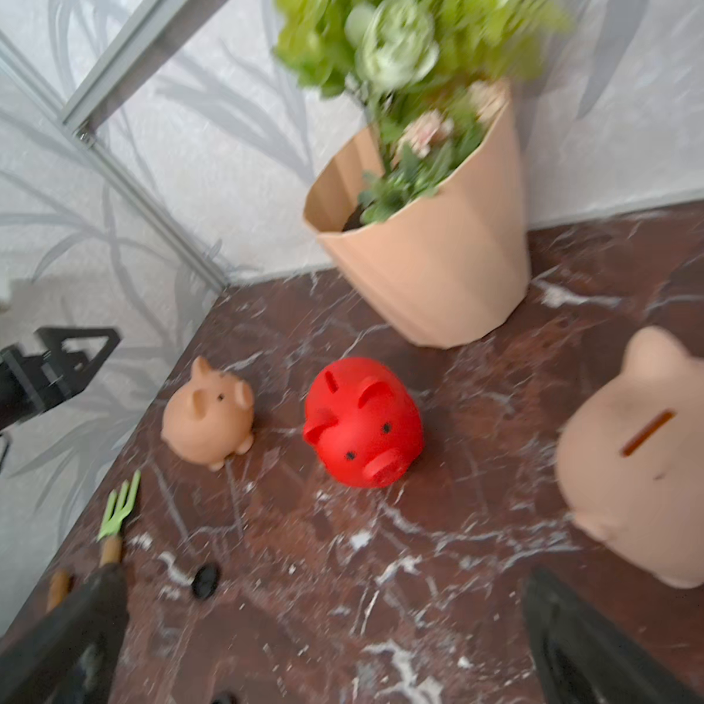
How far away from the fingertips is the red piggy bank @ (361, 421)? about 23.1 centimetres
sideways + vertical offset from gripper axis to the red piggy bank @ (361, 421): 3.1 centimetres to the right, then 10.2 centimetres down
